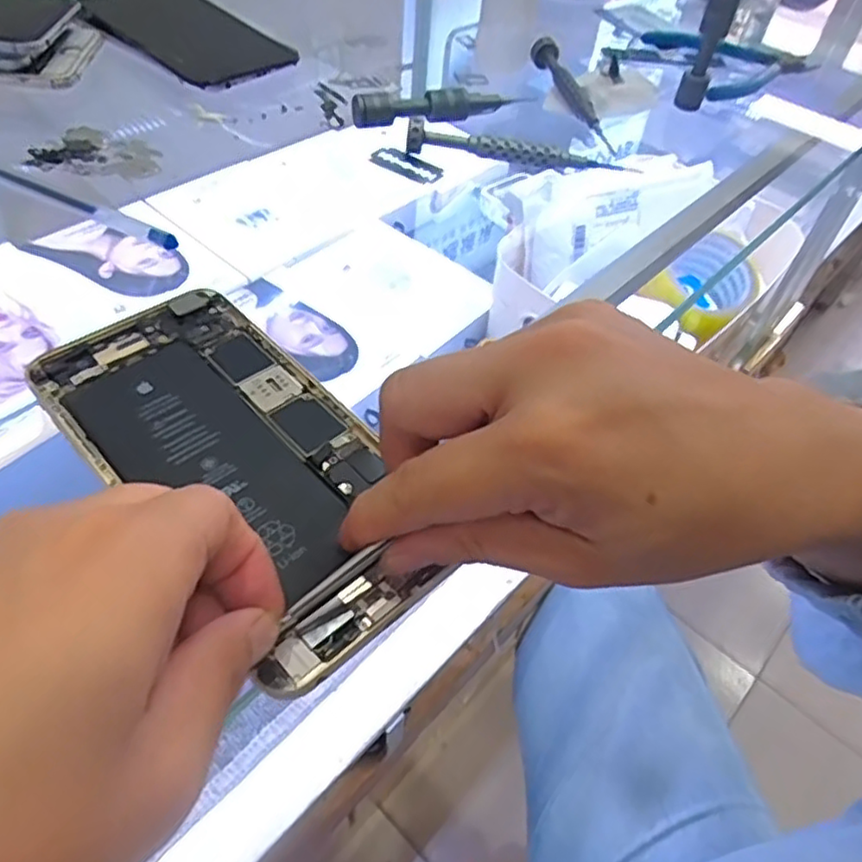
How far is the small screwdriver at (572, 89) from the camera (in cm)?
41.8
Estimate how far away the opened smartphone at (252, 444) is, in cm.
21.8
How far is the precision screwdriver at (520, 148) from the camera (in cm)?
36.0
